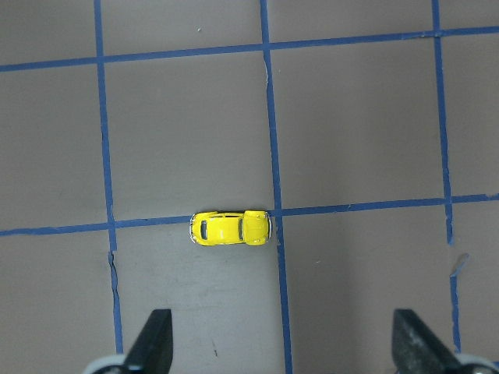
From fingertips to the yellow beetle car, what's the distance?
=> 0.32 m
